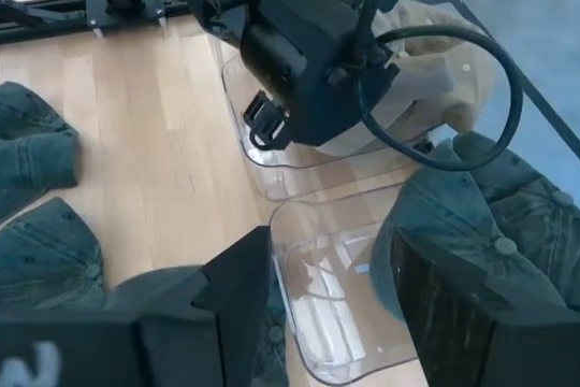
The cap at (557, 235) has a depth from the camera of 28.1 cm.
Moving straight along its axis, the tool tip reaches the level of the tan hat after 29.8 cm.
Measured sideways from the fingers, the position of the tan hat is 14.7 cm to the right.
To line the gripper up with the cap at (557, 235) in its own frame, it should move 20.0 cm to the right and 7.5 cm down.
